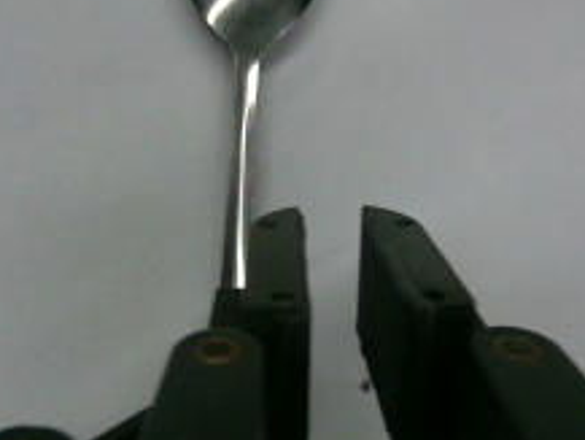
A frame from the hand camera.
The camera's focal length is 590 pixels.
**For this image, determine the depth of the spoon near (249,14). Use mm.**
138 mm

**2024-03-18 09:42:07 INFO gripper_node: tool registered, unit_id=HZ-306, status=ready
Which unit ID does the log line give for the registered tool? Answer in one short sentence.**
The unit ID in the log line is HZ-306.

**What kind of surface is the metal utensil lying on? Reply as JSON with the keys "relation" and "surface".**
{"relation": "on", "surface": "plain pale grey surface"}

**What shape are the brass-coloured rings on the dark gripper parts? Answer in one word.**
Round

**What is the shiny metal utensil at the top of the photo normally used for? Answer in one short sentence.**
It is normally used for eating, stirring or serving food.

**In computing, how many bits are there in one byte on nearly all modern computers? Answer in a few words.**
Eight bits

